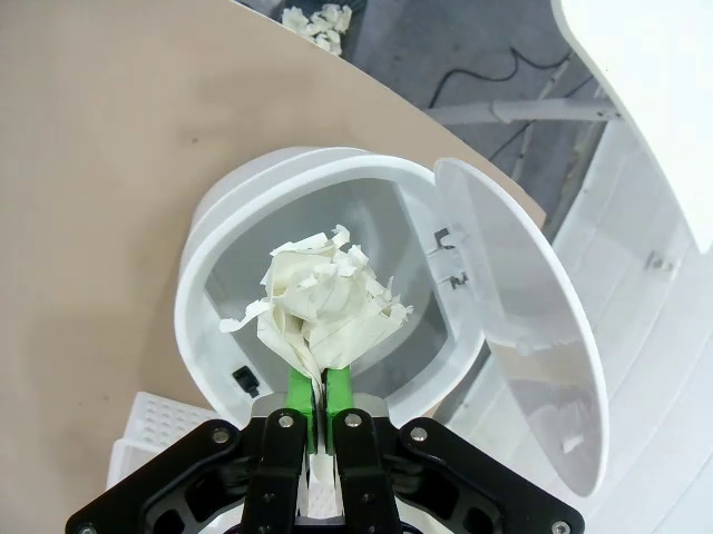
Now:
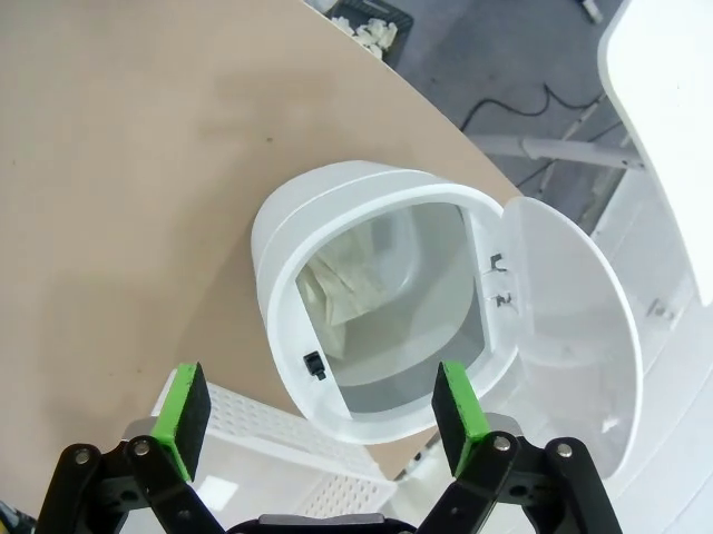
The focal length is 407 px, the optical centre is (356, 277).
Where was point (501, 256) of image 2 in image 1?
[448, 231]
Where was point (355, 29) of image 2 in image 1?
[310, 17]
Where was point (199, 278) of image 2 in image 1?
[147, 296]
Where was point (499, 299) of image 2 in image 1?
[453, 281]
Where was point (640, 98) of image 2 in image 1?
[603, 42]
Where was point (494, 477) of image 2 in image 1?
on the gripper
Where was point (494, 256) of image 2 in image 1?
[437, 232]
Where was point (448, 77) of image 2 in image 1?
[411, 52]
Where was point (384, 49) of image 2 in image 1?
[342, 33]
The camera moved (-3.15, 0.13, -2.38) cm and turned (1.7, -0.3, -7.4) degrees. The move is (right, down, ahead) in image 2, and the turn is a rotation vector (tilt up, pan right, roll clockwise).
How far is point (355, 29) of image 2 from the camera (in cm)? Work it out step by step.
In image 1: (310, 17)
Lens distortion: too large to triangulate
Estimated depth ≈ 100.9 cm
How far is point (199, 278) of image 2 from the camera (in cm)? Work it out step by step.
In image 1: (147, 296)
Lens distortion: too large to triangulate
Estimated depth ≈ 28.2 cm
